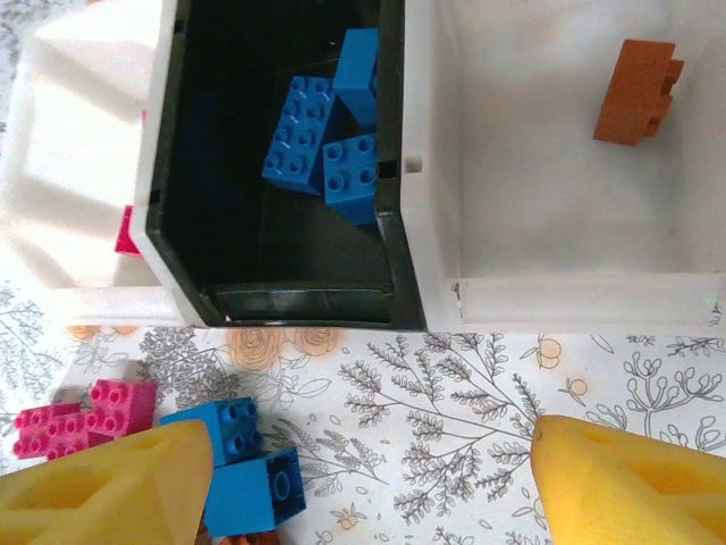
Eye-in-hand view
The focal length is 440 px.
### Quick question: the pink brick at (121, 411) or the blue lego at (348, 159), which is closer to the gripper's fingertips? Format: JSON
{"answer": "blue lego"}

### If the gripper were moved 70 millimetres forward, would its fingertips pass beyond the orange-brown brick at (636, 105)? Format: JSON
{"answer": false}

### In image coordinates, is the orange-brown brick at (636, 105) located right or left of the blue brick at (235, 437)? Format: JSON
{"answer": "right"}

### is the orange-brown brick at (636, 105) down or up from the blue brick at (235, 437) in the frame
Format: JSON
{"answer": "up"}

